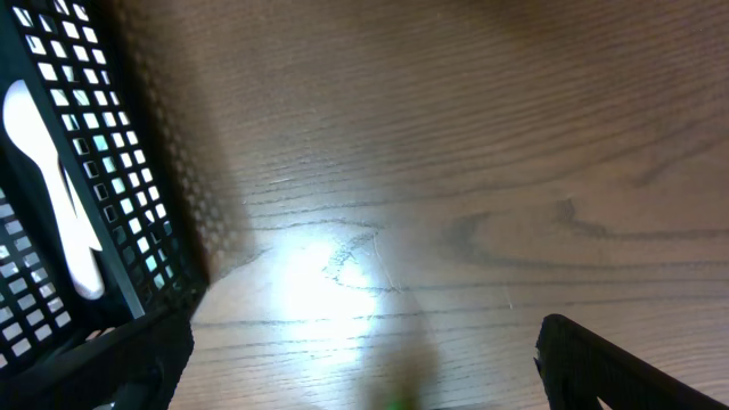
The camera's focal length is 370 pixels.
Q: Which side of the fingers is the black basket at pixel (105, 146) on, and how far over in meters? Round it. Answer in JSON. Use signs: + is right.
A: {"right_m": -0.14}
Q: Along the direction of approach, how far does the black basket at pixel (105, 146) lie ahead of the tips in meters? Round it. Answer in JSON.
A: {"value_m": 0.12}
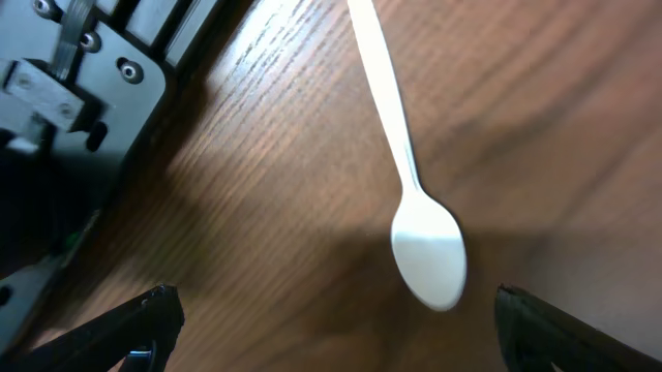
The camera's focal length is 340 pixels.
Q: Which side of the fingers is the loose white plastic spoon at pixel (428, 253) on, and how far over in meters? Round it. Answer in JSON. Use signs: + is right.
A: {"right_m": 0.06}
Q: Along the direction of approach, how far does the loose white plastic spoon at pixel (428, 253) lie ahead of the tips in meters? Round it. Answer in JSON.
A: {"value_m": 0.09}
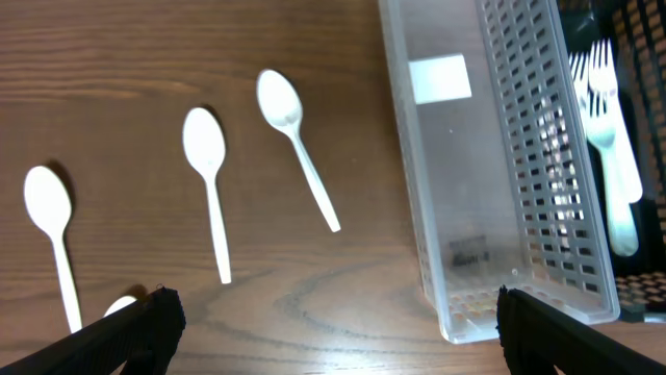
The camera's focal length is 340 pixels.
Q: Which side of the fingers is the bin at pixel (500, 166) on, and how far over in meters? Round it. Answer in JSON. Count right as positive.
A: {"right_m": 0.16}
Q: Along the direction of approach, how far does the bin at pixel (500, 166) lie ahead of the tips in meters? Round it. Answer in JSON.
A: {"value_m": 0.24}
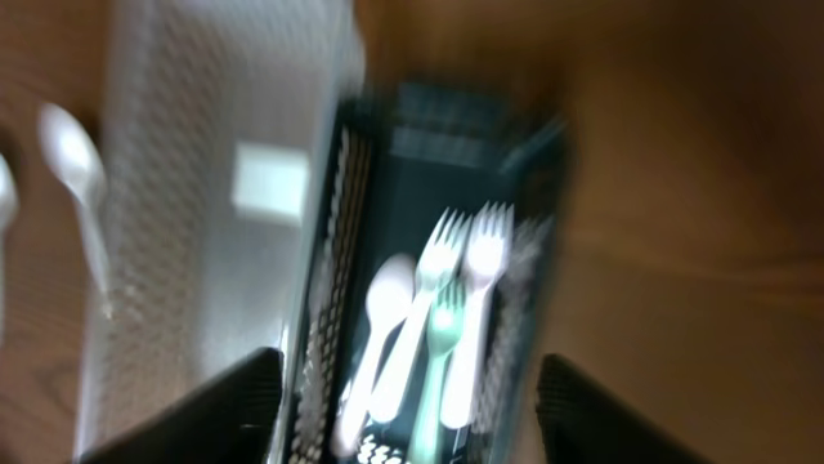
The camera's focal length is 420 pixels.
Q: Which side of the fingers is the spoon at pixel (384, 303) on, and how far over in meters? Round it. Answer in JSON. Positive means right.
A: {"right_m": -0.02}
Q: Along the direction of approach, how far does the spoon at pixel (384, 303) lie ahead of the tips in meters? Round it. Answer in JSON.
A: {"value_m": 0.18}
